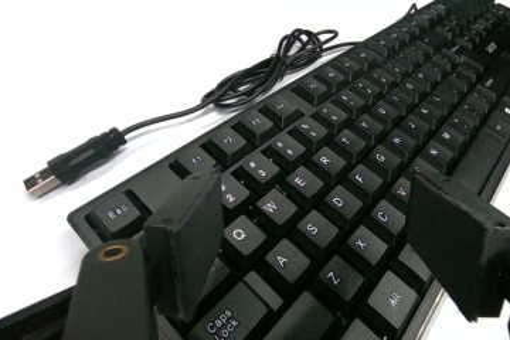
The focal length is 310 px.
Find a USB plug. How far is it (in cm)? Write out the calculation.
Position in the image: (75, 162)
Endpoints: (69, 151), (82, 175)
Size in pixels = sqrt((82 - 69)^2 + (175 - 151)^2) = 27 px
Physical size ≈ 1.3 cm
Depth = focal length * physical size / size in pixels = 310 * 1.3 / 27 = 14.9 cm
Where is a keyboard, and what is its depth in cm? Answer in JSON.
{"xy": [421, 102], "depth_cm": 19.5}
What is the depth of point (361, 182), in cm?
14.7
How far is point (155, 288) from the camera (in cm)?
6.2
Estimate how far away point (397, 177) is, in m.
0.159
